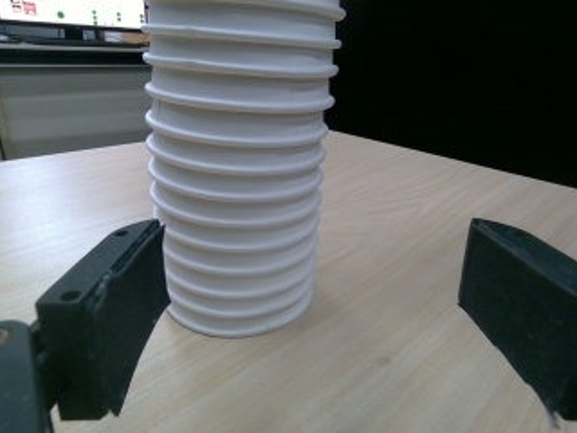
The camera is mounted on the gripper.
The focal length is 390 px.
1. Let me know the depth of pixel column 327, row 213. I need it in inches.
Somewhere near 13.4 inches.
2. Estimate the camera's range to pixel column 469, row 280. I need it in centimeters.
9.6 centimeters from the camera.
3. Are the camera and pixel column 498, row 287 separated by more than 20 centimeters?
no
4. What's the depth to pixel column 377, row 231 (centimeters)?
The depth is 31.4 centimeters.
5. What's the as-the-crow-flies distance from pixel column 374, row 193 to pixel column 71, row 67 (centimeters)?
Roughly 141.4 centimeters.
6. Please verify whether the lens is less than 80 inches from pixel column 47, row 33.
yes
